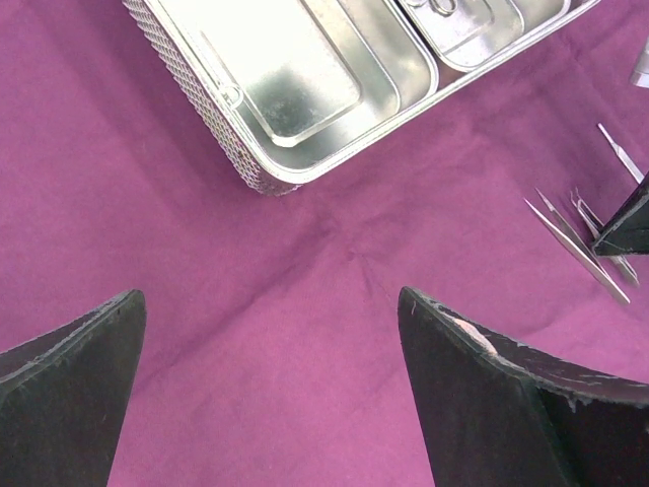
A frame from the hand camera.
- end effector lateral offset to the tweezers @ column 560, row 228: 25.6 cm to the right
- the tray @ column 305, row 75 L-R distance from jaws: 2.8 cm to the right
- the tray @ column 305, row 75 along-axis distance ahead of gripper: 24.6 cm
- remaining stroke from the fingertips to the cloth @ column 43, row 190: 13.8 cm
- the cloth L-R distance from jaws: 15.6 cm to the left
